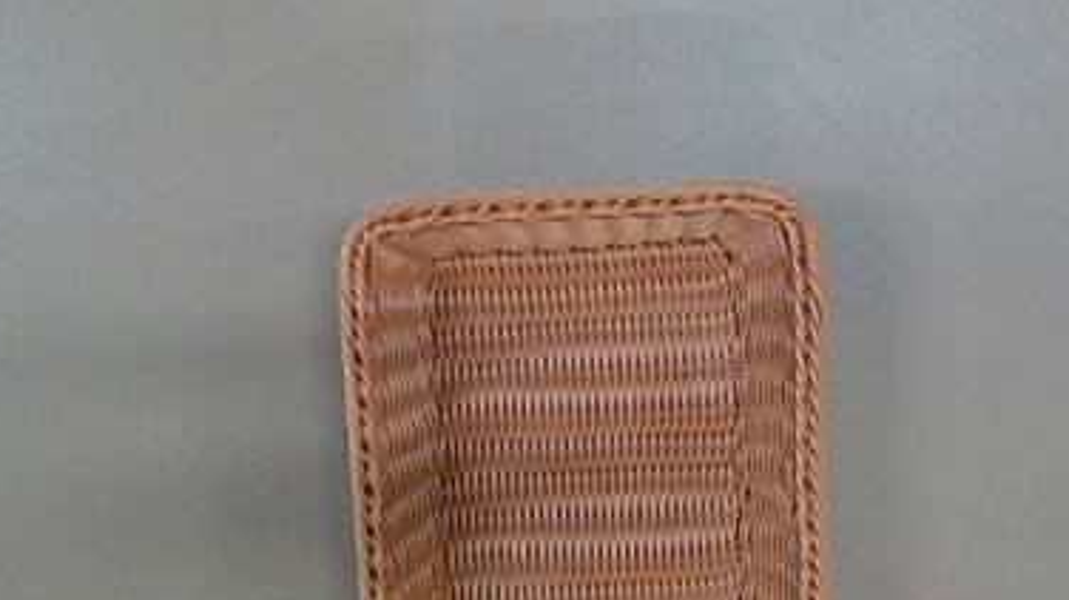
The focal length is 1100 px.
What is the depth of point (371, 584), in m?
0.572
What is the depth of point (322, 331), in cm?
61.7
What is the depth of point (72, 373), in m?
0.616
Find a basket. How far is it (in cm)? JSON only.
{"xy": [584, 368], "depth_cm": 61.7}
